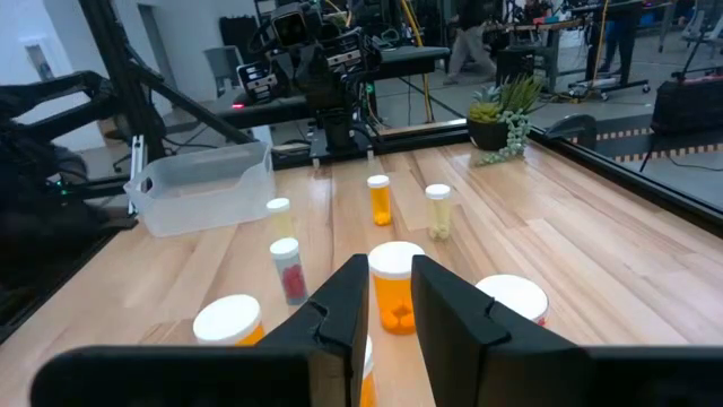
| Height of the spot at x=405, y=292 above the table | 4.6 cm |
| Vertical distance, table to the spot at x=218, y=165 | 5.5 cm |
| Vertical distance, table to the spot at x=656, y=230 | 0.0 cm |
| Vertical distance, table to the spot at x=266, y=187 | 3.9 cm |
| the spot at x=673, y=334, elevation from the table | 0.0 cm |
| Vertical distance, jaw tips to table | 16.9 cm |
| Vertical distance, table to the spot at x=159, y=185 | 4.3 cm |
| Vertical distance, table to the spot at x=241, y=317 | 6.7 cm |
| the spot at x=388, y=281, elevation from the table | 5.9 cm |
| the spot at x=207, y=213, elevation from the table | 2.4 cm |
